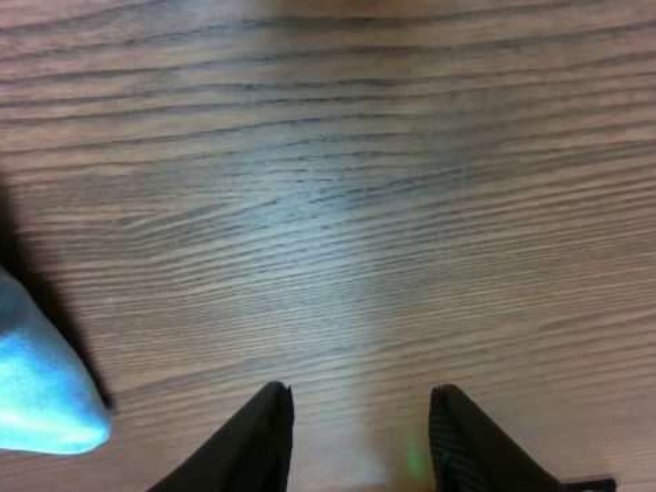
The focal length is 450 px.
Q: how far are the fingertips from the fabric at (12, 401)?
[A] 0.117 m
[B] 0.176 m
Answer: B
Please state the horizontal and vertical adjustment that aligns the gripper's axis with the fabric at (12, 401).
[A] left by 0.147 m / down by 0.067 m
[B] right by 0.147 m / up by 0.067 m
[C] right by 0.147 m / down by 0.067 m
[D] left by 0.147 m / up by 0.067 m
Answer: A
